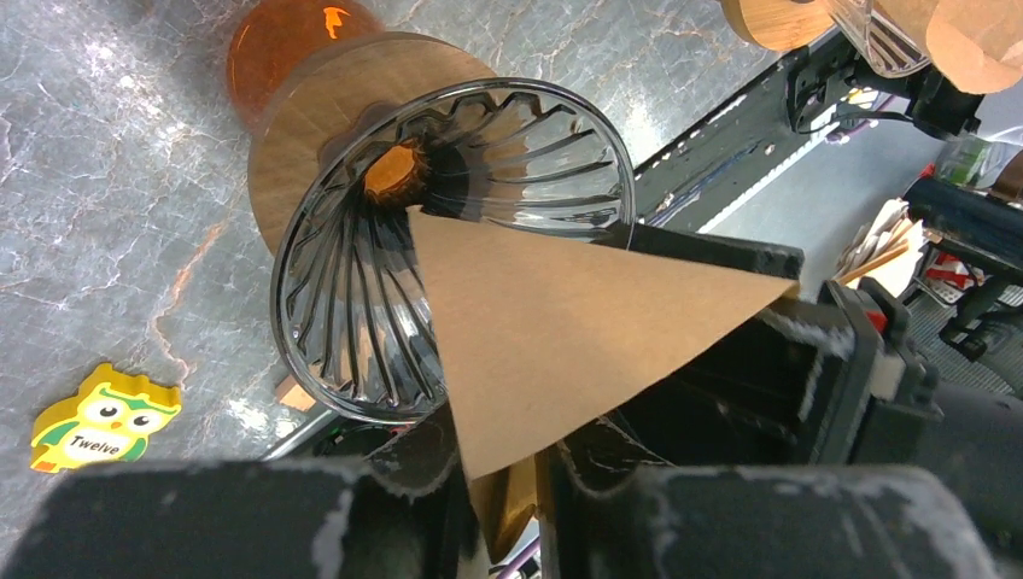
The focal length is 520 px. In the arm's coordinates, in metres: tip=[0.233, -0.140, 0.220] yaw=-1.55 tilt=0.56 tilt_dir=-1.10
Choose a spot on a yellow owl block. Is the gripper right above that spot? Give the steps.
Yellow owl block: at (94, 428)
Spot straight below the gripper: (422, 244)
Offset right in the picture ≈ -0.173 m
Offset up in the picture ≈ -0.140 m
Picture right, in the arm's axes = (cos(yaw), sin(yaw)) = (cos(-1.55), sin(-1.55)) = (0.021, -1.000)
Picture up, in the arm's axes = (-sin(yaw), cos(yaw)) = (1.000, 0.021)
Move = offset right · picture right + offset up · picture up = -0.173 · (0.021, -1.000) + (-0.140) · (1.000, 0.021) = (-0.144, 0.170) m
New position = tip + move = (0.233, -0.140) + (-0.144, 0.170) = (0.089, 0.030) m
Length of the move = √((-0.144)² + 0.170²) = 0.223 m
Lined up (within 0.02 m)? 0.223 ≥ 0.02, so no
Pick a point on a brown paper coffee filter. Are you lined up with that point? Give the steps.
Brown paper coffee filter: at (570, 319)
Spot straight below the gripper: (422, 244)
Offset right in the picture ≈ -0.002 m
Offset up in the picture ≈ 0.037 m, ignoring height (the point only appears below the landing spot because of the viewpoint)
Picture right, in the arm's axes = (cos(yaw), sin(yaw)) = (cos(-1.55), sin(-1.55)) = (0.021, -1.000)
Picture up, in the arm's axes = (-sin(yaw), cos(yaw)) = (1.000, 0.021)
Move = offset right · picture right + offset up · picture up = -0.002 · (0.021, -1.000) + 0.037 · (1.000, 0.021) = (0.037, 0.003) m
New position = tip + move = (0.233, -0.140) + (0.037, 0.003) = (0.270, -0.137) m
Length of the move = √(0.037² + 0.003²) = 0.037 m
Lined up (within 0.02 m)? 0.037 ≥ 0.02, so no
